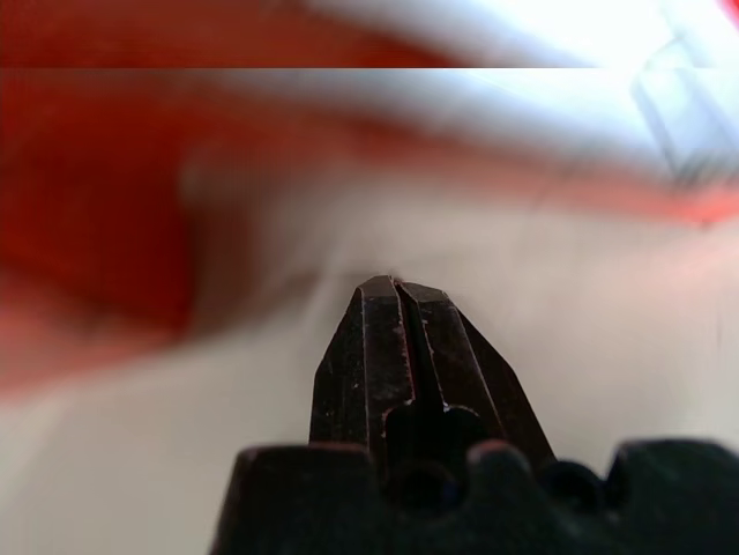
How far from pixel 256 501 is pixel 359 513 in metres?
0.011

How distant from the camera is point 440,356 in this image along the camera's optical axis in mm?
69

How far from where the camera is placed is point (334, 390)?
0.067m

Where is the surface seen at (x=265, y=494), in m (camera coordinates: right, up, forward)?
(-0.011, -0.023, 0.049)

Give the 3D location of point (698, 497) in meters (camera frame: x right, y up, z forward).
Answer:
(0.036, -0.023, 0.048)

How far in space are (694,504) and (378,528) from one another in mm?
33

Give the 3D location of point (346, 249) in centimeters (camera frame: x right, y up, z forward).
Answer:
(-0.4, 0.7, 11.0)

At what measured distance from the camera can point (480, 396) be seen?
0.065 m

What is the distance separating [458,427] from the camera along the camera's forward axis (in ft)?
0.205

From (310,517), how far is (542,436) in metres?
0.034

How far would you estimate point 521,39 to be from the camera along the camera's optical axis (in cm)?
13.0

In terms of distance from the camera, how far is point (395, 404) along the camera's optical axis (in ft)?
0.200

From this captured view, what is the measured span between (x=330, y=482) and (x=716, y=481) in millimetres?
42

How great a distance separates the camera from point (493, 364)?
71 millimetres

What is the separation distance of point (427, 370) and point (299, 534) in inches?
1.21

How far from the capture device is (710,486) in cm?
4.9

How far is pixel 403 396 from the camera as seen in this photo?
0.204ft

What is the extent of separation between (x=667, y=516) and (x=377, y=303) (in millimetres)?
47
